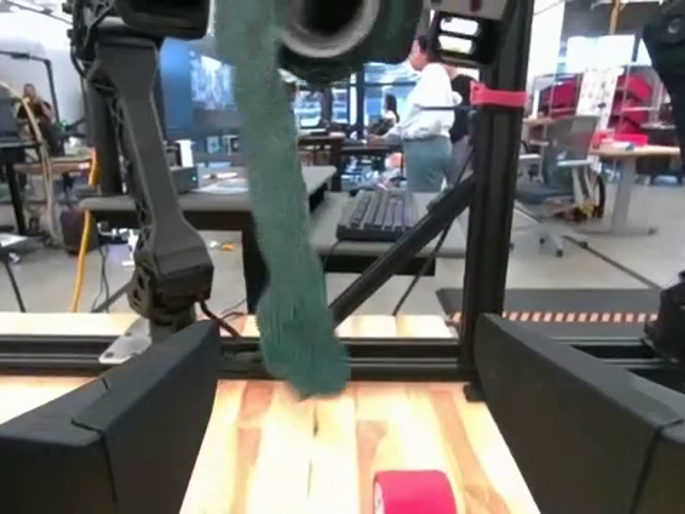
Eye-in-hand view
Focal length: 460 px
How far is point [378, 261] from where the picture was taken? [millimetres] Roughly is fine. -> 517
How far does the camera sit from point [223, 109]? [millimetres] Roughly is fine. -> 1109
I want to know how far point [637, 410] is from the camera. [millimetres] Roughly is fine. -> 66
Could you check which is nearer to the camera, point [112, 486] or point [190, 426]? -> point [112, 486]
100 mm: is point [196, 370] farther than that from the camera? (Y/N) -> N.
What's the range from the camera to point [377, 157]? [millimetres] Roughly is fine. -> 3624
